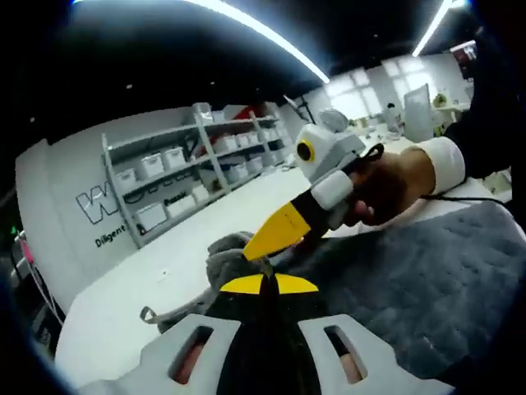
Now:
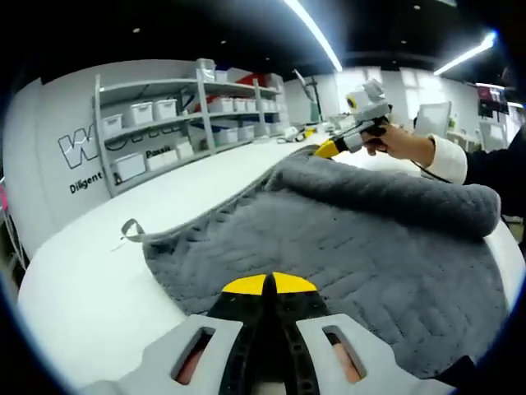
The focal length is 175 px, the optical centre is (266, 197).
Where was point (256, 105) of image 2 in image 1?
[258, 137]
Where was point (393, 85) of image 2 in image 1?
[380, 80]
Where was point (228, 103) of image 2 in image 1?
[231, 140]
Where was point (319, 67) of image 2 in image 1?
[307, 84]
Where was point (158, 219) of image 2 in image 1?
[190, 255]
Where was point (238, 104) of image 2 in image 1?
[241, 140]
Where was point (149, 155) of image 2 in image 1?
[167, 204]
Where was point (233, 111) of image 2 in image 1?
[237, 147]
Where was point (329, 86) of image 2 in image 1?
[322, 100]
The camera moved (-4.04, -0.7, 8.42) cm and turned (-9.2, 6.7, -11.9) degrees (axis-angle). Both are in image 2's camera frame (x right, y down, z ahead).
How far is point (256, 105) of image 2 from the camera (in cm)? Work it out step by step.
In image 1: (258, 137)
Lens distortion: too large to triangulate
Estimated depth ≈ 338.9 cm
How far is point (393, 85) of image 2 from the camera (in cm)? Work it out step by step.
In image 1: (380, 80)
Lens distortion: too large to triangulate
Estimated depth ≈ 353.1 cm
